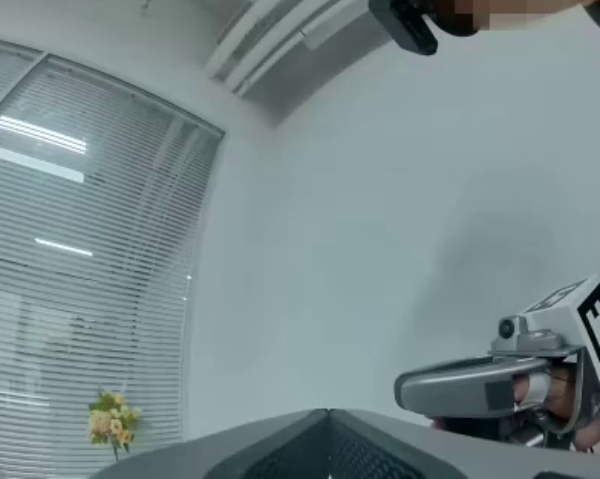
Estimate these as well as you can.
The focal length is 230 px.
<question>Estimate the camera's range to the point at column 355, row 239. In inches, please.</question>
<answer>31.2 in</answer>
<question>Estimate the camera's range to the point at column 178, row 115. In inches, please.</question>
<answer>47.2 in</answer>
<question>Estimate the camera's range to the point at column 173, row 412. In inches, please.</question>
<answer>27.2 in</answer>
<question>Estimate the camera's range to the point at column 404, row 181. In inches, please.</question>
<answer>29.3 in</answer>
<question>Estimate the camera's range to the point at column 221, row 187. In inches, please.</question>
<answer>48.3 in</answer>
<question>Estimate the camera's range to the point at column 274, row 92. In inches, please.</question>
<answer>69.7 in</answer>
